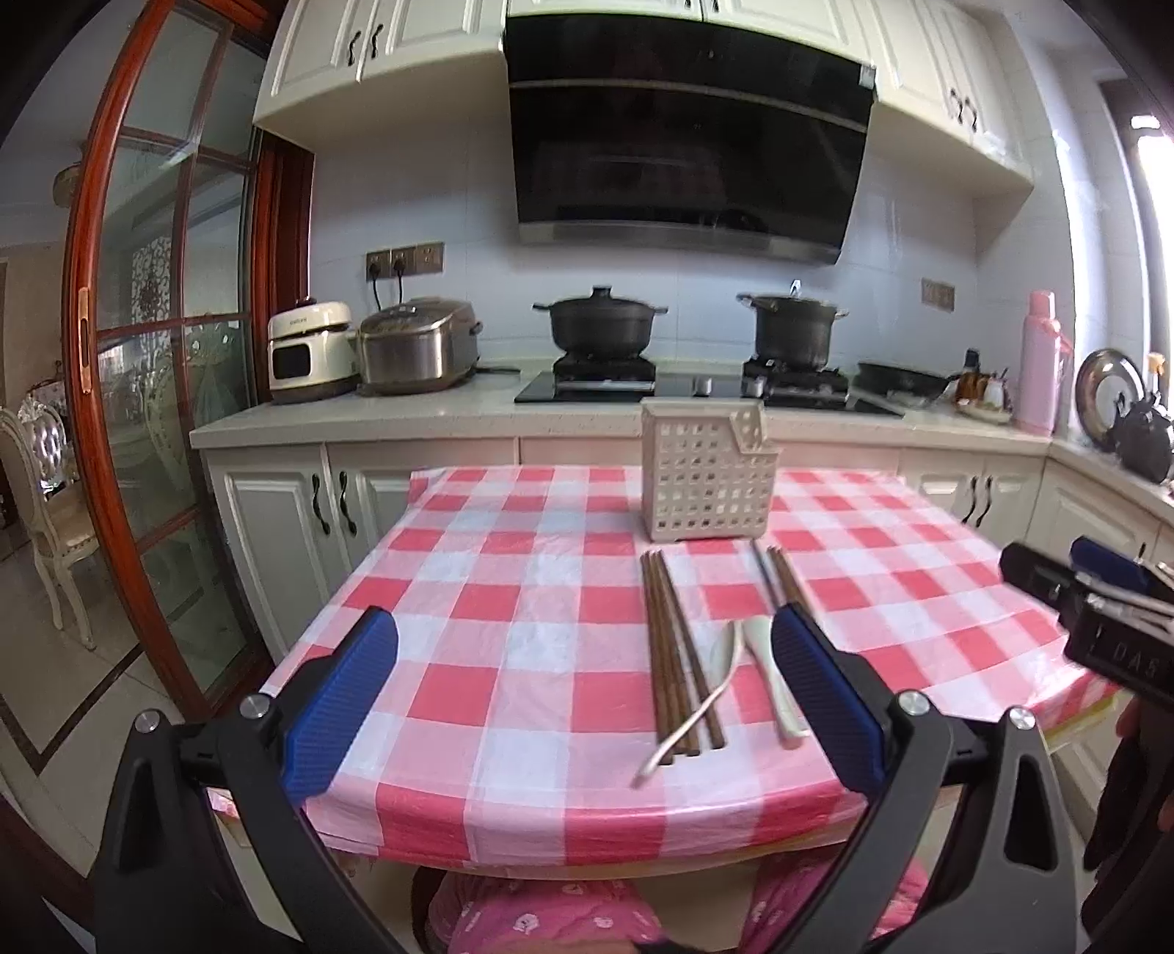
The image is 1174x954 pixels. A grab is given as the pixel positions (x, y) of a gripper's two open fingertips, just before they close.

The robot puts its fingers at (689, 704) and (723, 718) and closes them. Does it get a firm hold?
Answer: Yes

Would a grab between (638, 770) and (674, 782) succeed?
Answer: No

